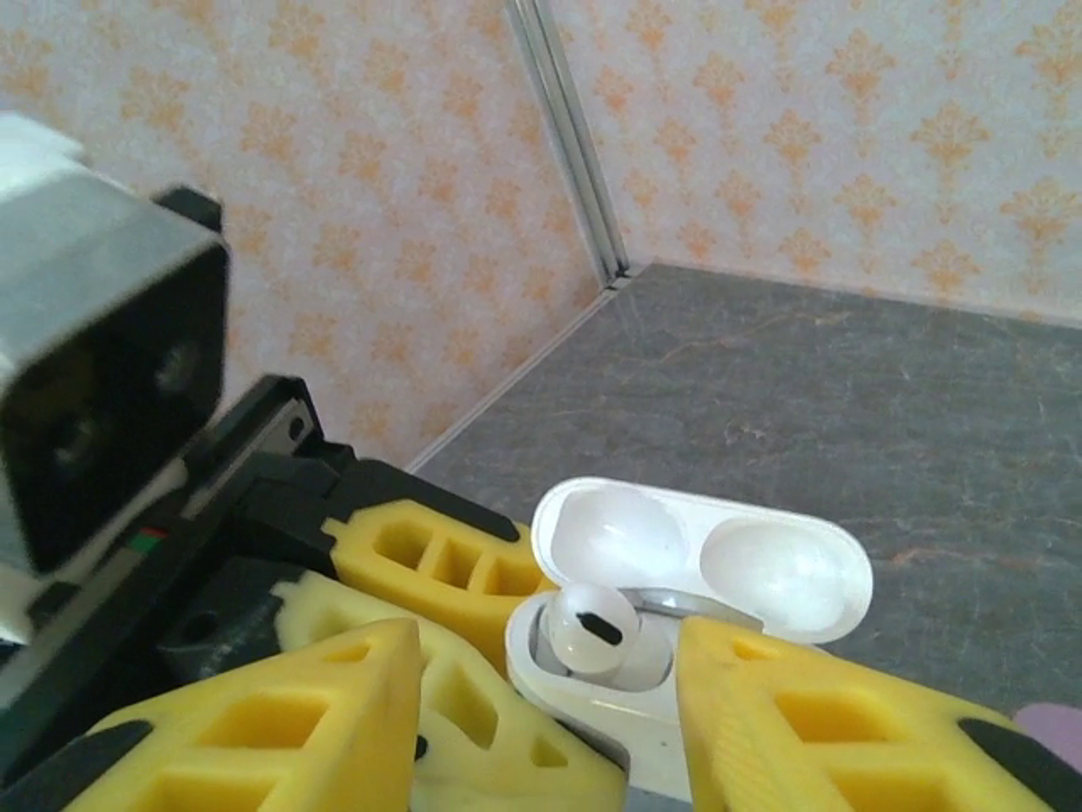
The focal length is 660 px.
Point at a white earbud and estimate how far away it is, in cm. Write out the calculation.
Pixel: (614, 647)
Opposite edges: (596, 682), (617, 591)
Apparent size = √((617 − 596)² + (682 − 591)²) = 93 px
True size ≈ 1.5 cm
Distance = focal length × true size / apparent size = 660 × 1.5 / 93 = 10.6 cm
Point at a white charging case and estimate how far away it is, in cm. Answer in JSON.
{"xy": [790, 570], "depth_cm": 11.7}
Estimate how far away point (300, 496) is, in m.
0.133
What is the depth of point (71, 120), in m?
0.518
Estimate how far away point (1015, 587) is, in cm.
41.0
